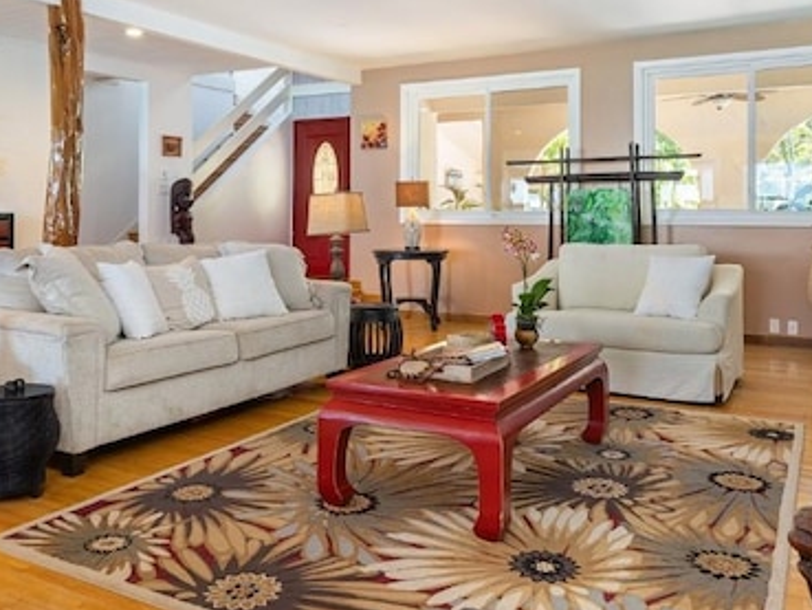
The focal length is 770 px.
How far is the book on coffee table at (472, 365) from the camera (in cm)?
299.2
